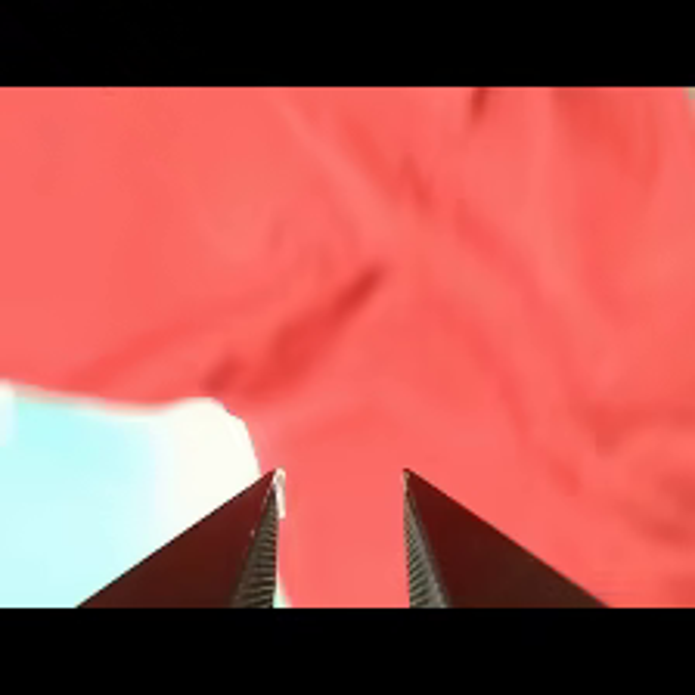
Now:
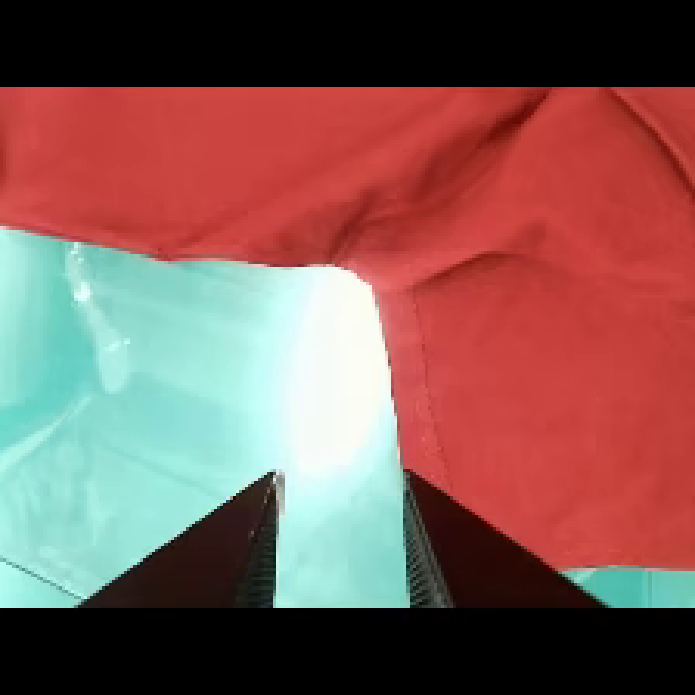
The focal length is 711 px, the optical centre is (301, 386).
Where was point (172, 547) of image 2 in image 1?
on the gripper
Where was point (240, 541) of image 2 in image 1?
on the gripper
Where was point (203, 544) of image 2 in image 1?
on the gripper
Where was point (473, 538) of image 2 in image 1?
on the gripper
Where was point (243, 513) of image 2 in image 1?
on the gripper
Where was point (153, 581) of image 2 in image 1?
on the gripper
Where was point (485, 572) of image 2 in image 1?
on the gripper
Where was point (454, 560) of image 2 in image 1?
on the gripper
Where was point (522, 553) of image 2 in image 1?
on the gripper
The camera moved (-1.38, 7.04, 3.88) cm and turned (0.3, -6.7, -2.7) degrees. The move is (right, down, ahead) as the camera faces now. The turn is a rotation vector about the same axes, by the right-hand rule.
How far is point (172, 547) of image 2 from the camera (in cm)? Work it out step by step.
In image 1: it moves with the camera, so can't triangulate
Depth ≈ 12.4 cm
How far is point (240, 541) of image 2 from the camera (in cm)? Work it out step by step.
In image 1: it moves with the camera, so can't triangulate
Depth ≈ 12.8 cm
